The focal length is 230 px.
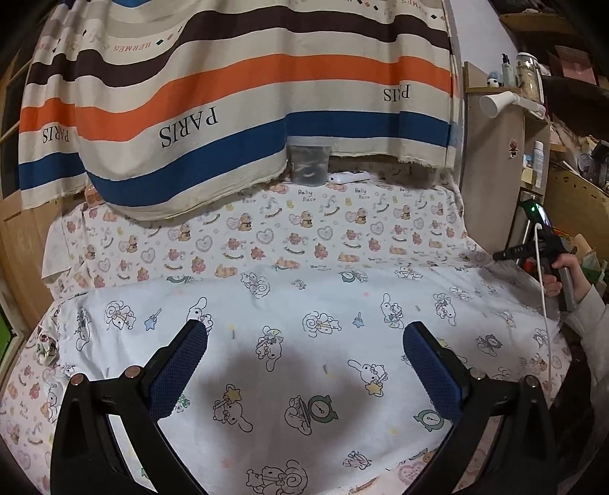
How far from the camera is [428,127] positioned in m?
0.407

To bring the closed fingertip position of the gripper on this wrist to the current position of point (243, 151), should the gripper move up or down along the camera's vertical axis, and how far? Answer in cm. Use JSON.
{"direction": "up", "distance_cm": 22.5}

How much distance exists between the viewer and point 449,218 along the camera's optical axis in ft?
1.887

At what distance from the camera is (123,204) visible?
0.338m

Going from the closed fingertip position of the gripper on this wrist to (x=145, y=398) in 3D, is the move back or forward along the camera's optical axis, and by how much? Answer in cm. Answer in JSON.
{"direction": "back", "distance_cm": 7.7}

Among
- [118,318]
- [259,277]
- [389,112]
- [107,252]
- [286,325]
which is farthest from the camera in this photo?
[389,112]

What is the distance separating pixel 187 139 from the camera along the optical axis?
0.338m

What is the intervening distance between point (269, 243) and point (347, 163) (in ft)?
1.045

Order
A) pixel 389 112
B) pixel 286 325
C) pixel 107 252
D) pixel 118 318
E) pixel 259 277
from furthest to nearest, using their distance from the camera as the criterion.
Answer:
pixel 389 112 → pixel 107 252 → pixel 259 277 → pixel 286 325 → pixel 118 318

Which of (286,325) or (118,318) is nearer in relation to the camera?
(118,318)

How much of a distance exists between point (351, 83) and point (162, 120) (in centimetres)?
39.4

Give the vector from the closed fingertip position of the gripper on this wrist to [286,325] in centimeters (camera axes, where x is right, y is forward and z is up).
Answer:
(-2.2, 16.6, -5.8)

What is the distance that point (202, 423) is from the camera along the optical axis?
17.3cm

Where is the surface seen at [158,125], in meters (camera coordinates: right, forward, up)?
(-0.225, 0.273, 0.201)

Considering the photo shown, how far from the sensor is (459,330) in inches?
11.05

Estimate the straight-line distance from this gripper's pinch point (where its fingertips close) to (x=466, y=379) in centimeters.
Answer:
9.3

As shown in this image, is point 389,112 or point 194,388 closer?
point 194,388

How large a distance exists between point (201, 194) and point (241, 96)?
19.9 centimetres

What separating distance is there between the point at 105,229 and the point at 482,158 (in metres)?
0.969

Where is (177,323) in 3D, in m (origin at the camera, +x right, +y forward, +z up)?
(-0.142, 0.230, -0.077)

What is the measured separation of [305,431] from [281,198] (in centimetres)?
41.7

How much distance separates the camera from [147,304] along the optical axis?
223mm

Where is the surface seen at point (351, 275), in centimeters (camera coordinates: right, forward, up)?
(7.9, 38.2, -3.5)

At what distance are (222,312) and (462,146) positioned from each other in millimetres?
744

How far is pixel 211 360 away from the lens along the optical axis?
0.730 feet

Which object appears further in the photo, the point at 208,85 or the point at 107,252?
the point at 107,252

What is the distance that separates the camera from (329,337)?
11.15 inches
